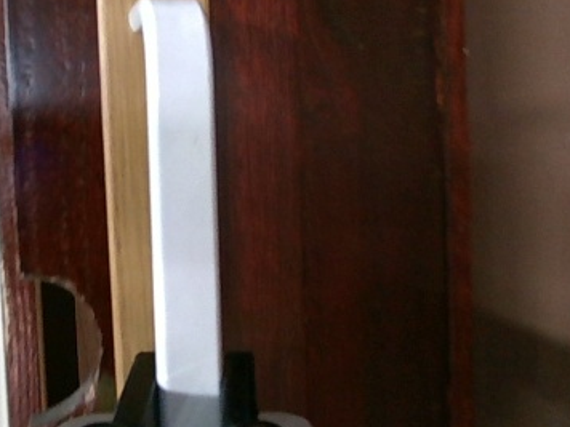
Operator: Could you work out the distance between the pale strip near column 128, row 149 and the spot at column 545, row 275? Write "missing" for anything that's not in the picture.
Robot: 179 mm
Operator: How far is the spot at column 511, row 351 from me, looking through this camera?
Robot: 278 mm
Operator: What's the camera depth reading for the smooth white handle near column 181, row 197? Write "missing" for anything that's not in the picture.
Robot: 131 mm
